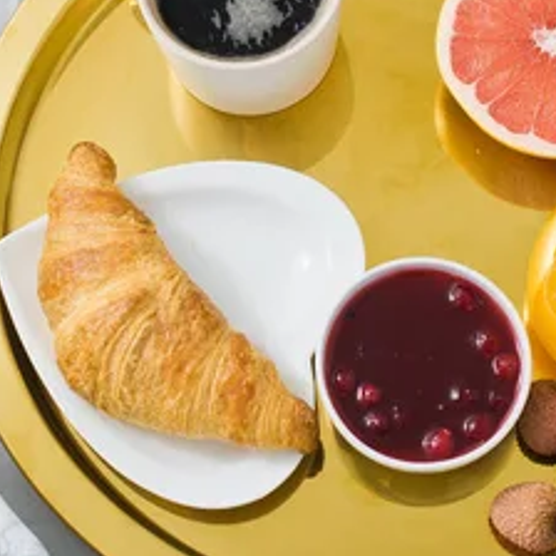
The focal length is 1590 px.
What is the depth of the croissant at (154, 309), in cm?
93.2
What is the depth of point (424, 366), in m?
0.937
